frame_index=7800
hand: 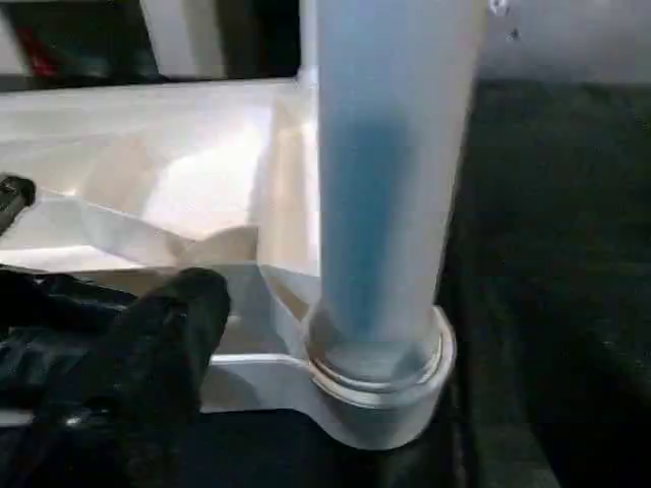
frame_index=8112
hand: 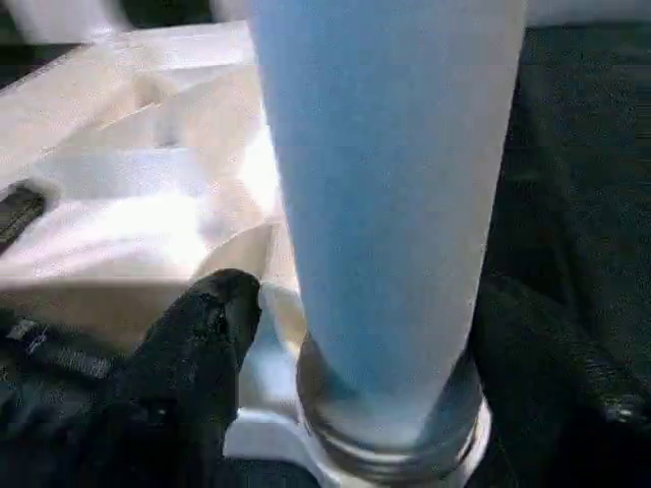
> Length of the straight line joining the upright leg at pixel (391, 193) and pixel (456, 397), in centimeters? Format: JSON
{"answer_cm": 5.8}
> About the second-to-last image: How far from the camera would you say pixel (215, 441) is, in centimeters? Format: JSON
{"answer_cm": 17.5}
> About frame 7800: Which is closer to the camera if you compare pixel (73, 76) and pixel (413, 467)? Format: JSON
{"answer": "pixel (413, 467)"}
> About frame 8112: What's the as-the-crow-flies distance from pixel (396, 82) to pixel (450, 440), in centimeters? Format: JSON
{"answer_cm": 8.3}
